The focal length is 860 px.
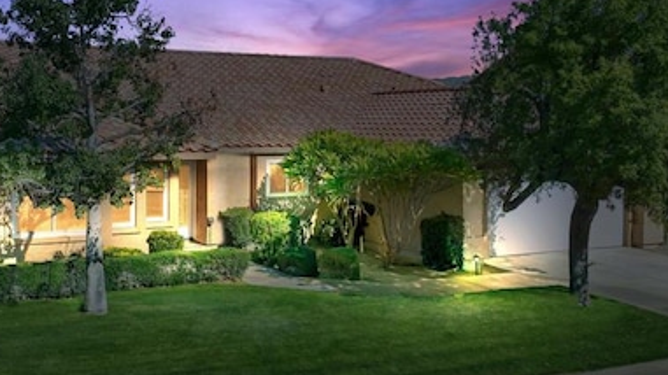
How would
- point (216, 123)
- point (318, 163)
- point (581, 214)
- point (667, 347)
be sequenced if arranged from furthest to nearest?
point (216, 123) > point (318, 163) > point (581, 214) > point (667, 347)

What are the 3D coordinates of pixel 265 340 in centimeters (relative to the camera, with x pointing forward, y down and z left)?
(1224, 219, 98)

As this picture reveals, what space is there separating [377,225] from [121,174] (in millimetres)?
8928

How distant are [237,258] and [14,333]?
526 centimetres

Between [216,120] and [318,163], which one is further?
[216,120]

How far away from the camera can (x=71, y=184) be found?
1272cm

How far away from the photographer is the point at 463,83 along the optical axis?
15677mm

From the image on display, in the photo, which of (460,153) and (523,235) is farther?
(523,235)

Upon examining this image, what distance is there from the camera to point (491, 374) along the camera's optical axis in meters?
10.9

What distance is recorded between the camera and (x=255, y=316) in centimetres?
1370

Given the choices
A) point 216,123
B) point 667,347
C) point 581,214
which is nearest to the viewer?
point 667,347

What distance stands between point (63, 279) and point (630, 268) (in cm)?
1226

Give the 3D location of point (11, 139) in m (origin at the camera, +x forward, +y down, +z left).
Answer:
(13.99, -0.79, 5.27)

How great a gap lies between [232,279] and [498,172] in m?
5.48

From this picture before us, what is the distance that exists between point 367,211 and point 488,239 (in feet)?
9.91

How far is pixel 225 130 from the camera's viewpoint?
2206 centimetres

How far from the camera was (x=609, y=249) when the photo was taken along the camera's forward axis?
22197 mm

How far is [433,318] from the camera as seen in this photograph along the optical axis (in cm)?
1388

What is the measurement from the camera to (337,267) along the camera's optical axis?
1769 centimetres

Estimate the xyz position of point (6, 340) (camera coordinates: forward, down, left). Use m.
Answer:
(11.83, 2.13, 4.55)

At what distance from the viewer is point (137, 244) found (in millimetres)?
19726

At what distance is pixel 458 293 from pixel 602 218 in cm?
775
